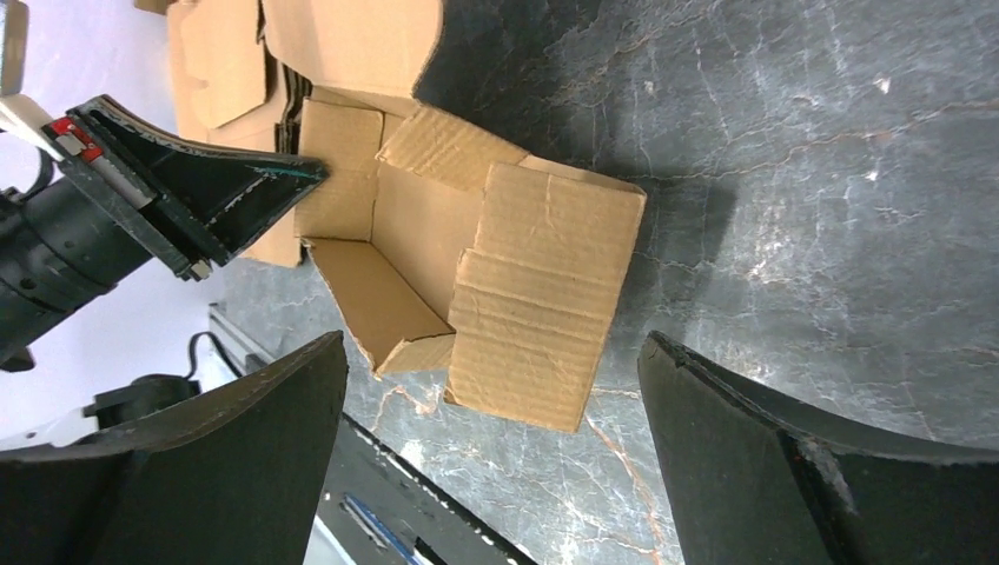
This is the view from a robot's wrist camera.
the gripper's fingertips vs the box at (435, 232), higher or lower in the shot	lower
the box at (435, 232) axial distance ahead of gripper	12.0 cm
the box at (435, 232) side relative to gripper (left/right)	left
